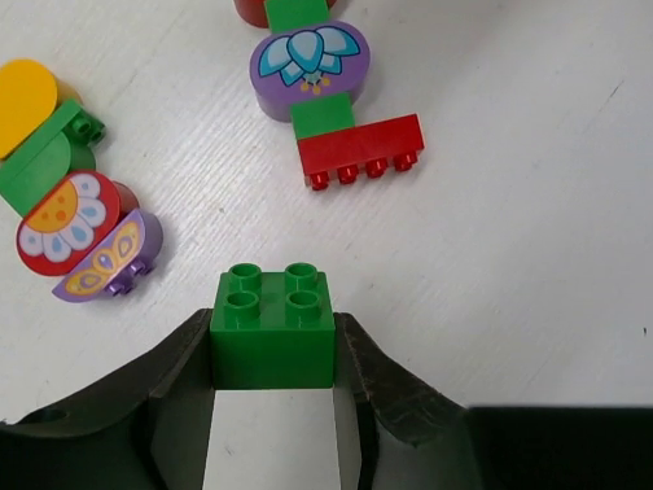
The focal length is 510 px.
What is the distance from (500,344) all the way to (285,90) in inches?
7.26

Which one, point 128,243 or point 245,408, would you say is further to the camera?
point 245,408

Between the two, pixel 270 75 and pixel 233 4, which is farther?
pixel 233 4

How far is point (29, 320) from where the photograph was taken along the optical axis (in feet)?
0.94

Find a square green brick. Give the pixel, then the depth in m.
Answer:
[274, 322], 0.128 m

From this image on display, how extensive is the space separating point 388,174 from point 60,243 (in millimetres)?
184

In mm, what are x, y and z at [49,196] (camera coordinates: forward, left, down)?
(260, 146, -26)

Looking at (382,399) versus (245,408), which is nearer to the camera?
(382,399)

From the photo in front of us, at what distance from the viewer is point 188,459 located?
10.2 cm

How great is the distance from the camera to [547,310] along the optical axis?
0.30 m

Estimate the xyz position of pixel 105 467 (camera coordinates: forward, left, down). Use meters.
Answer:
(0.058, 0.026, 0.026)

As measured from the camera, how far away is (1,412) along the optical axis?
28.2 centimetres

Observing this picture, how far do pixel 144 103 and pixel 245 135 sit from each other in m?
0.06

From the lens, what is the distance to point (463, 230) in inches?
11.70

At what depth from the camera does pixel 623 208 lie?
0.30 meters

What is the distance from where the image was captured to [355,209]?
296mm

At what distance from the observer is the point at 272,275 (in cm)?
15.4
